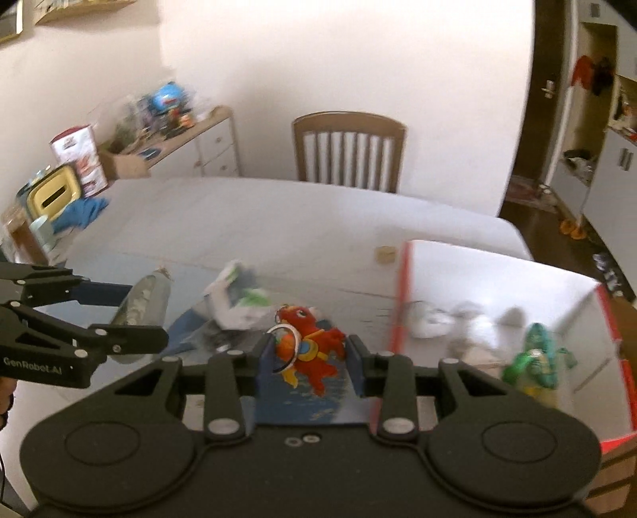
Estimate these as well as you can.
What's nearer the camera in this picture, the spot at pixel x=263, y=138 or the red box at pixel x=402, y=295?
red box at pixel x=402, y=295
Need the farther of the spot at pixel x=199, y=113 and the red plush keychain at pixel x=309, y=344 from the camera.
spot at pixel x=199, y=113
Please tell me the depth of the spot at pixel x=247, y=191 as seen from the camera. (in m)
0.635
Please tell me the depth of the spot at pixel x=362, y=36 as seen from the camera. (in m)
0.854
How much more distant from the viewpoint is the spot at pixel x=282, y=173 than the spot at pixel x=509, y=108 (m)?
0.480
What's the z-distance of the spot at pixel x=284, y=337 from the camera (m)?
0.138
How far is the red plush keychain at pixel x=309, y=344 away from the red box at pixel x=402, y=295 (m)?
0.168
